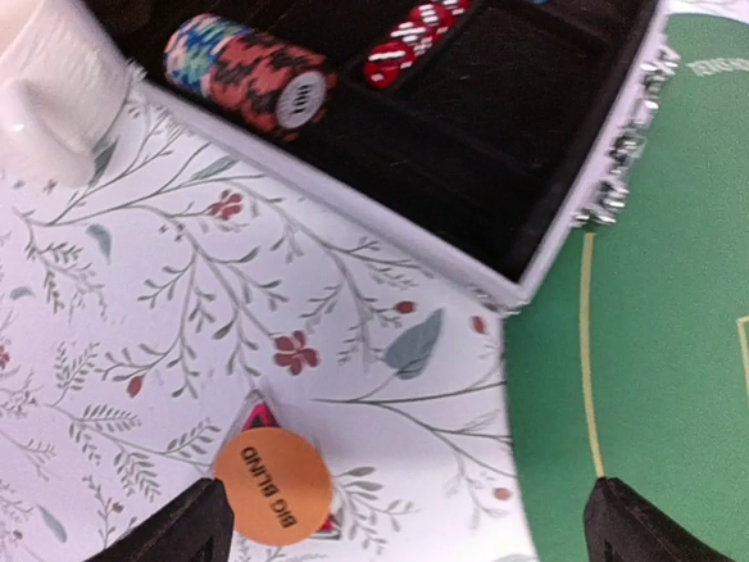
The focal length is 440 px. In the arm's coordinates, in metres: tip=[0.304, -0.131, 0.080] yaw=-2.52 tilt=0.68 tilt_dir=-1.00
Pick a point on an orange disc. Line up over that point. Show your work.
Orange disc: pixel (275, 475)
Going straight down, the gripper lands at: (402, 460)
Offset right in the image ~ -0.048 m
Offset up in the image ~ -0.005 m
Image right, in the arm's axes = (cos(yaw), sin(yaw)) = (cos(-2.52), sin(-2.52)) = (-0.813, -0.582)
Image up, in the arm's axes = (-sin(yaw), cos(yaw)) = (0.582, -0.813)
Move = offset right * image right + offset up * image up = -0.048 * (-0.813, -0.582) + (-0.005) * (0.582, -0.813) = (0.036, 0.032) m
New position = tip + move = (0.304, -0.131) + (0.036, 0.032) = (0.340, -0.099) m
Length of the move = sqrt(0.036**2 + 0.032**2) = 0.048 m
Already lined up (within 0.02 m)? 0.048 >= 0.02, so no
